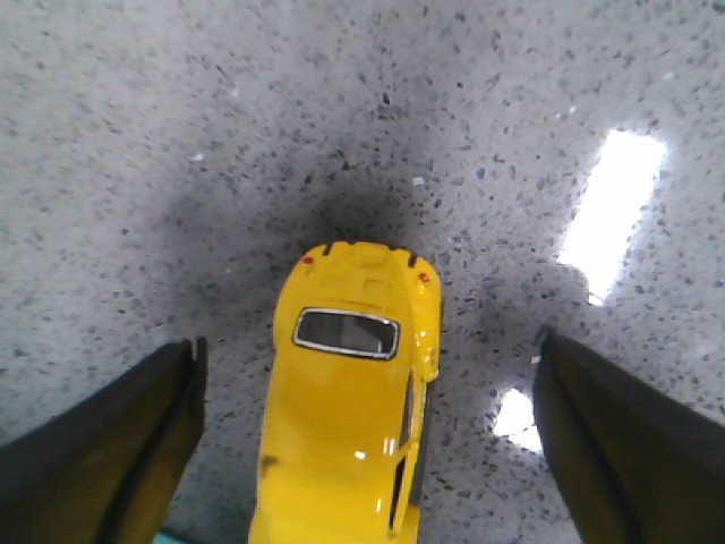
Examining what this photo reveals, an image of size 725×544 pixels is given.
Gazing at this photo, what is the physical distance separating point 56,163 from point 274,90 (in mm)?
79

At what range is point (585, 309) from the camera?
6.18 inches

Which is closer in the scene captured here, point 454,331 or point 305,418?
point 305,418

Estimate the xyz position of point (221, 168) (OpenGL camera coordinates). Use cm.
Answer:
(-4.5, 2.5, -17.5)

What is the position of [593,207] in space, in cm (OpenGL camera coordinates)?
(6.4, 1.1, -15.5)

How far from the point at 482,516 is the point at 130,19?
0.616 ft

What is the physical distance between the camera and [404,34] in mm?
161

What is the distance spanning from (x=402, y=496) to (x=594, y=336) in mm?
69

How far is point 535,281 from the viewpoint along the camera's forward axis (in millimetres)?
159

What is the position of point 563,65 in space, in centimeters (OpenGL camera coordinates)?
(5.5, 5.0, -15.4)

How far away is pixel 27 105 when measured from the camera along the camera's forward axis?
0.612 ft

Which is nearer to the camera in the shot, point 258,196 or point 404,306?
point 404,306

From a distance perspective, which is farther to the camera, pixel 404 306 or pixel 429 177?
pixel 429 177

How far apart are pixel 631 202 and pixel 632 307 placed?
0.029 meters

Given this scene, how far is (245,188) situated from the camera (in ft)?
0.570

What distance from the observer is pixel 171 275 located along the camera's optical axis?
0.593ft

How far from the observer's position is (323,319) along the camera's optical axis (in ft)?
0.441

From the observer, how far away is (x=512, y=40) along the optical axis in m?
0.156

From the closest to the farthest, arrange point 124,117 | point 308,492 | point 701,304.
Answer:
1. point 308,492
2. point 701,304
3. point 124,117

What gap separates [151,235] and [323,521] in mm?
105

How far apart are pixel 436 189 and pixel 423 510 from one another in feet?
0.320

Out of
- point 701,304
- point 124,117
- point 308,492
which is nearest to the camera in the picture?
point 308,492

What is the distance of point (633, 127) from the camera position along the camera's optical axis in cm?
15.1
